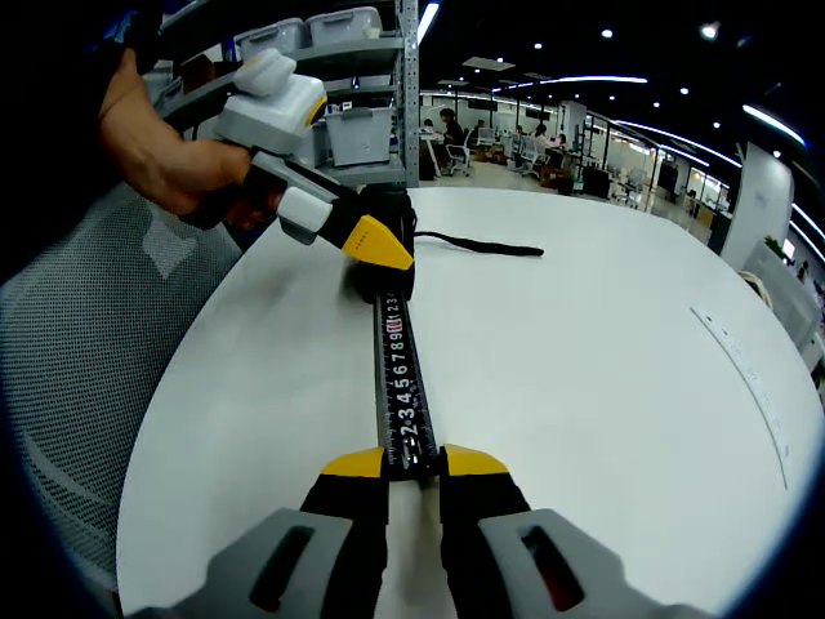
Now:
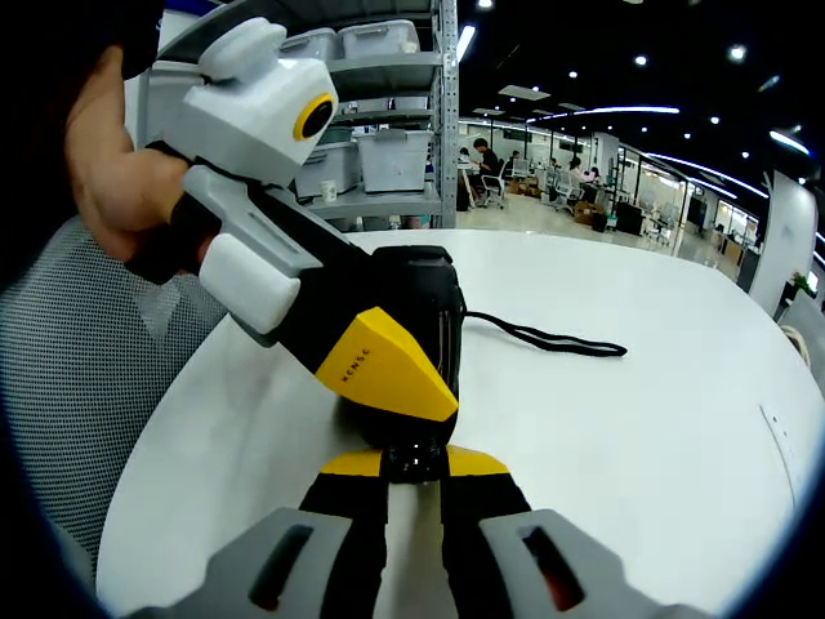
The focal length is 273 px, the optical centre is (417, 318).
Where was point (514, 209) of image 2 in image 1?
[480, 176]
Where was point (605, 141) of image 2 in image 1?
[572, 108]
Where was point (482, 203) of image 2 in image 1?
[448, 171]
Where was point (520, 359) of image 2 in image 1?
[459, 257]
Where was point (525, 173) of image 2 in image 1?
[490, 141]
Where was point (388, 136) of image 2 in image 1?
[355, 114]
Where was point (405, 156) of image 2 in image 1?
[371, 131]
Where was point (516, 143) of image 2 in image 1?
[481, 113]
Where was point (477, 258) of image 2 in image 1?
[432, 206]
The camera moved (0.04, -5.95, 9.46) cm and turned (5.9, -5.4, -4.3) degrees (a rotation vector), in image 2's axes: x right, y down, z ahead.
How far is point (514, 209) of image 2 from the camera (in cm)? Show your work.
Match in image 1: (480, 176)
Lens distortion: too large to triangulate
Depth ≈ 406.0 cm
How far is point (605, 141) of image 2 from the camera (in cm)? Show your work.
Match in image 1: (572, 108)
Lens distortion: too large to triangulate
Depth ≈ 393.4 cm
